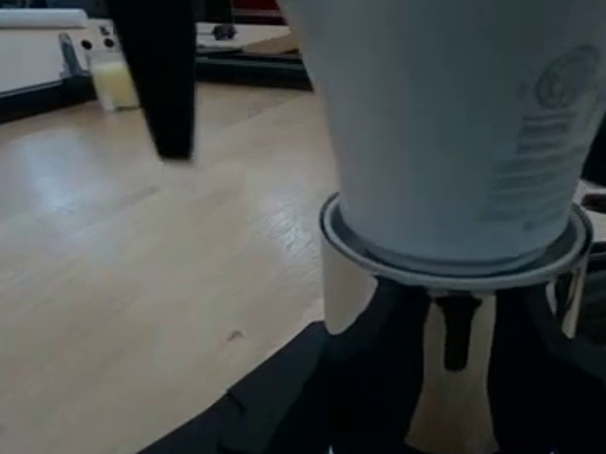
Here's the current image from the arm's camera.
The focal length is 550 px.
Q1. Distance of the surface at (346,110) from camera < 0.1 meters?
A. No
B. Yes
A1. B

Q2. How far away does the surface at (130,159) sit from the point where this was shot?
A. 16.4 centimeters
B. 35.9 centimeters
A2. B

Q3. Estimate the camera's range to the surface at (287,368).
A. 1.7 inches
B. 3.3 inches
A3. B

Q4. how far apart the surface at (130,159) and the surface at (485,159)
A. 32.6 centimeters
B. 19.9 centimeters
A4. A

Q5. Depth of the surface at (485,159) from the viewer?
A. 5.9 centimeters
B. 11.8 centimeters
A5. A

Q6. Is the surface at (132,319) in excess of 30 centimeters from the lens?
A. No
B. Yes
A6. A

